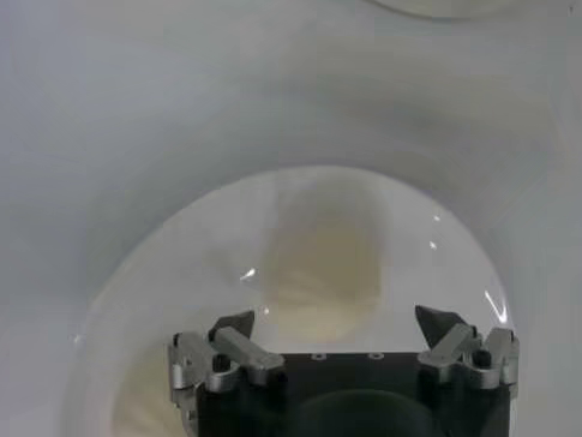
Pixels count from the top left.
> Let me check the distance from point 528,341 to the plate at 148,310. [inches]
about 11.8 inches
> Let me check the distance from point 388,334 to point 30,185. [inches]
about 10.0 inches
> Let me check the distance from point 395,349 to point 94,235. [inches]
about 8.7 inches
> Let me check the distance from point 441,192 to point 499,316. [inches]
about 4.2 inches
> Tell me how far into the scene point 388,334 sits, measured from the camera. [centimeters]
about 28.8 centimeters
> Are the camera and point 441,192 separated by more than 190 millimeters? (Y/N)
Y
